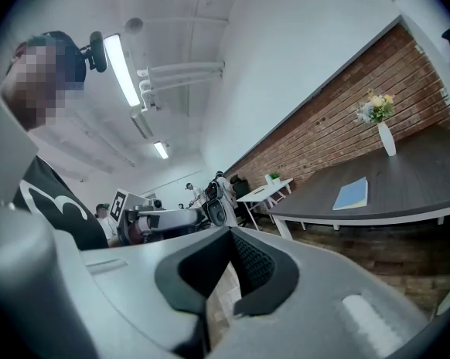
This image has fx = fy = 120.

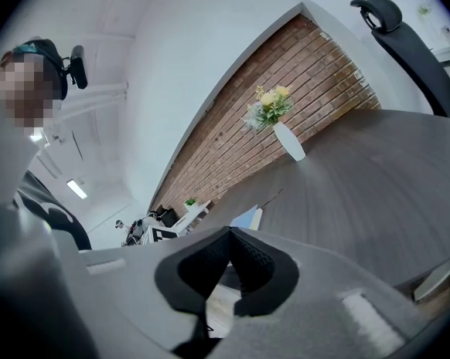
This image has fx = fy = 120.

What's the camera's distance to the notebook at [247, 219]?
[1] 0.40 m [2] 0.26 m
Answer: [1]
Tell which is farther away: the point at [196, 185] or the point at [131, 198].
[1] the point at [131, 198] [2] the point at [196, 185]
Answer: [1]
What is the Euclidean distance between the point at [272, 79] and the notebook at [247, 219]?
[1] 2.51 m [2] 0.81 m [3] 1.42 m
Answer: [2]
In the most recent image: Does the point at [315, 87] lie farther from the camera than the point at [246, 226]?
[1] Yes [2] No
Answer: [1]
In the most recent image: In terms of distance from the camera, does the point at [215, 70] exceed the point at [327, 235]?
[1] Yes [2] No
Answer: [1]
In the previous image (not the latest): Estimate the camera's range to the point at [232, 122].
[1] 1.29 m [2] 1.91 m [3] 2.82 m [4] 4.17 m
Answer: [2]
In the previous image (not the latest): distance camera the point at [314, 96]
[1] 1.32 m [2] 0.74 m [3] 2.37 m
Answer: [2]
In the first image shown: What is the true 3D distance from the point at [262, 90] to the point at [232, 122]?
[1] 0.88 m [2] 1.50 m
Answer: [1]
